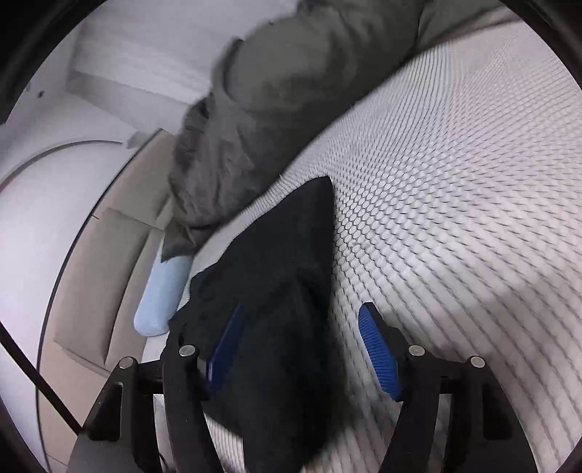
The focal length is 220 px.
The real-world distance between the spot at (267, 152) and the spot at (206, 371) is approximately 45.3 cm.
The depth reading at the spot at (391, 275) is 16.0 cm.
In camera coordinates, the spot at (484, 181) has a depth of 12.0 cm.
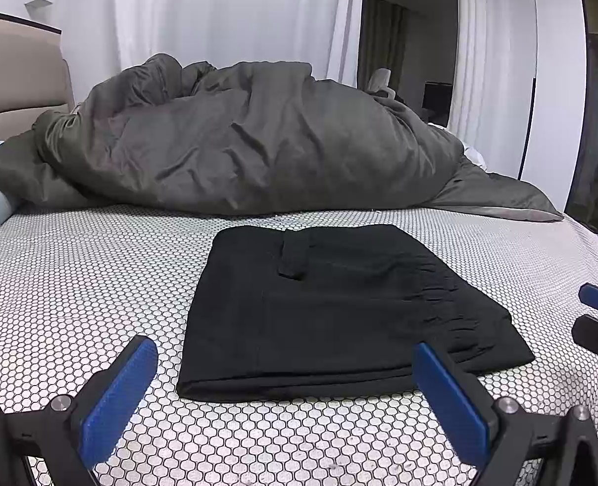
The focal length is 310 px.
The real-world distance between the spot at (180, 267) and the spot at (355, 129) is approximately 44.8 cm.
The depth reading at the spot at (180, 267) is 40.9 cm.
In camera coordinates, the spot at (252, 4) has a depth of 161.2 cm.
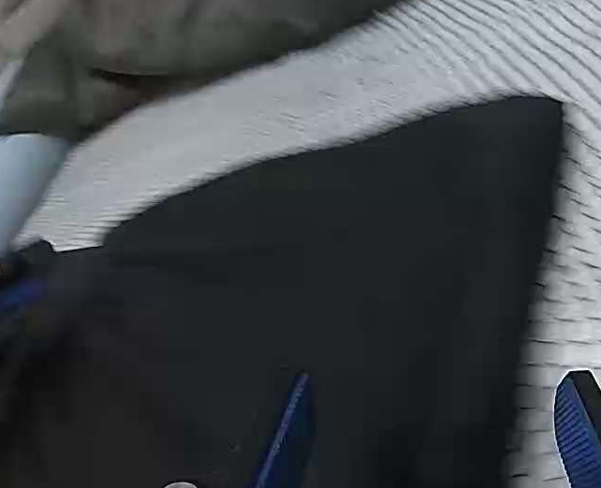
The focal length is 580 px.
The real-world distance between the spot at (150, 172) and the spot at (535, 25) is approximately 38.2 cm.
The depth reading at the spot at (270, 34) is 52.2 cm.
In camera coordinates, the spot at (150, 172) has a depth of 55.1 cm.
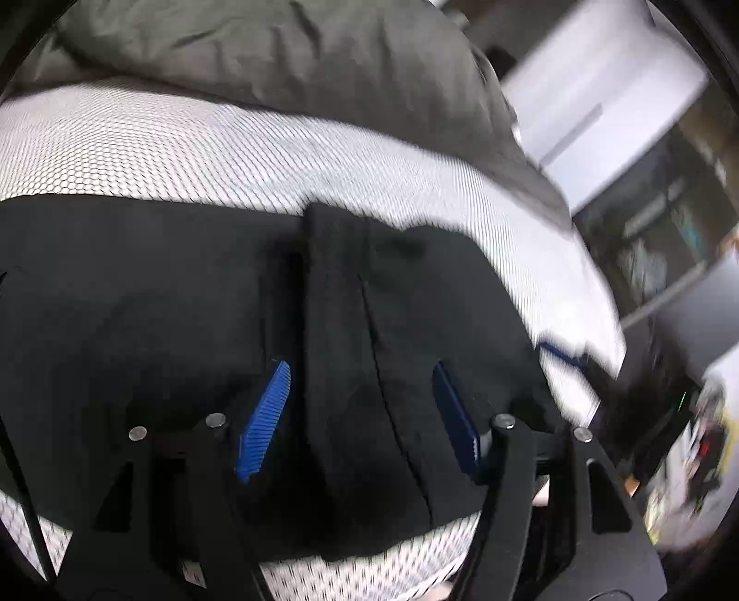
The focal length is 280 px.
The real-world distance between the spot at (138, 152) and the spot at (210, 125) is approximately 10.0 cm.
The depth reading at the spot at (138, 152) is 18.9 cm.
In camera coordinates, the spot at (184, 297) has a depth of 14.5 cm.
